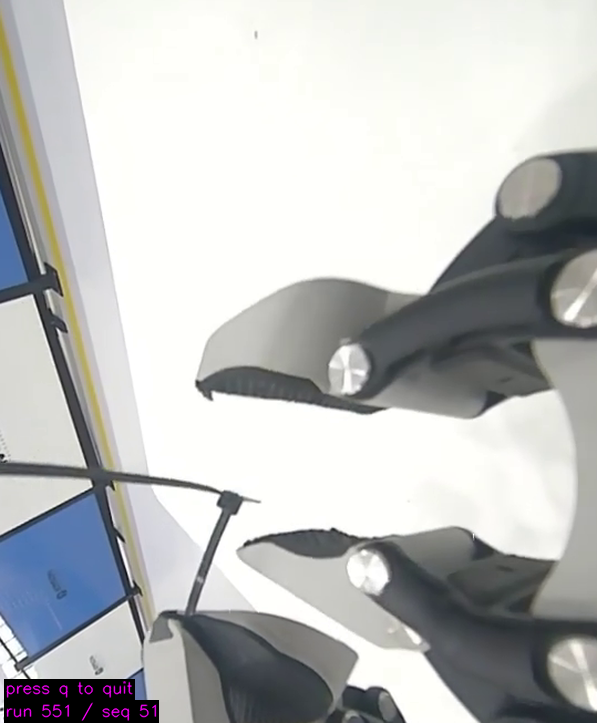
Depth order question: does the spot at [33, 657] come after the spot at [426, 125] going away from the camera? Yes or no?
yes

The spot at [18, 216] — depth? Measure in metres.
It's 2.27 meters away.

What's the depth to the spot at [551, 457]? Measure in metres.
That's 0.25 meters.

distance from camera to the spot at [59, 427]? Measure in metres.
It's about 2.68 meters away.

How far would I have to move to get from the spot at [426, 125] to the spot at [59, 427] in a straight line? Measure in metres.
I'd say 2.84 meters.

